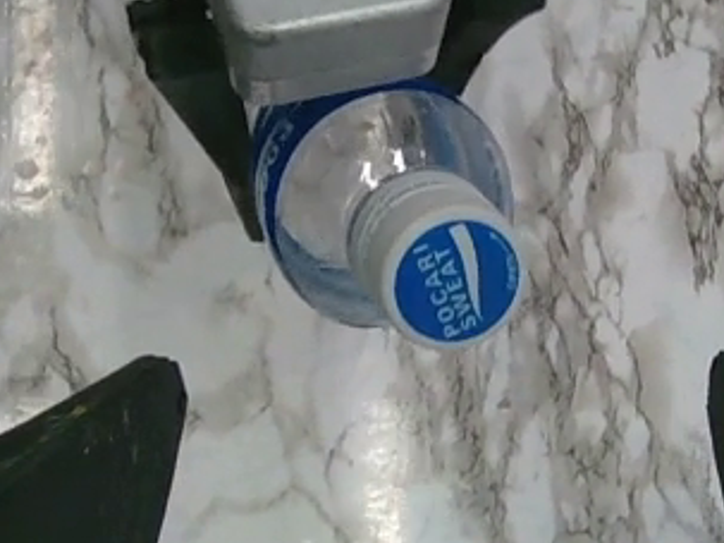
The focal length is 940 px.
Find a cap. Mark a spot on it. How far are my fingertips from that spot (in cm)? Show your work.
Where the fingertips would meet: pixel (441, 378), depth ~ 14.9 cm
Cap: pixel (433, 247), depth ~ 17.2 cm
Forward = object depth - fingertip depth = 17.2 - 14.9 = 2.3 cm
Right of the fingertips ~ -0.2 cm
Down from the fingertips ~ -2.1 cm
Straight-line distance = sqrt(forward**2 + right**2 + down**2) = sqrt(2.3**2 + (-0.2)**2 + (-2.1)**2) = 3.1 cm
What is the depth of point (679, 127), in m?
0.492
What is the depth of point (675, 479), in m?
0.487
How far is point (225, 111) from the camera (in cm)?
25.7
